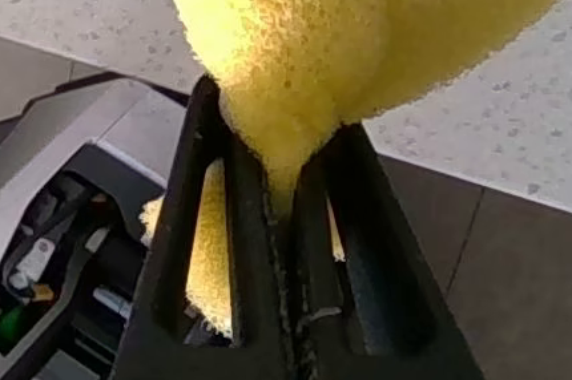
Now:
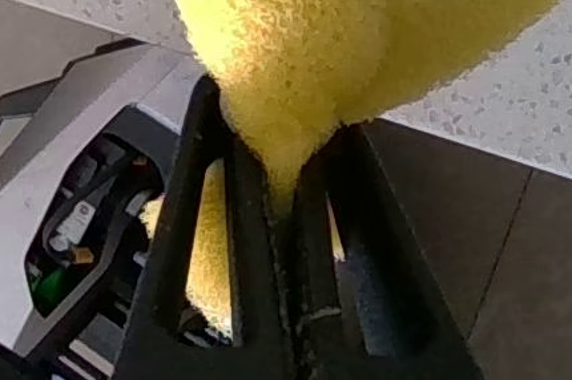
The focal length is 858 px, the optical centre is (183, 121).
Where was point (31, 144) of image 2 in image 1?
out of view
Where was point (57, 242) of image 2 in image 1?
[17, 279]
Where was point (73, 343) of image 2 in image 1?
out of view
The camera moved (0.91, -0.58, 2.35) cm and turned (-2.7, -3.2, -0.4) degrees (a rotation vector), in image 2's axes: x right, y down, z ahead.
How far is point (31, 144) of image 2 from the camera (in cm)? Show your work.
Match in image 1: out of view, so can't triangulate
Depth by eye ≈ 113.4 cm
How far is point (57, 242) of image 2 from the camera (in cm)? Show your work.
Match in image 1: (17, 279)
Lens distortion: small
With the camera's turn undone = (17, 279) rotated by (2.7, 3.2, 0.4) degrees = (66, 235)
Disparity in x = 66 − 57 = 9 px, too small to triangulate
Depth by eye ≈ 115.0 cm
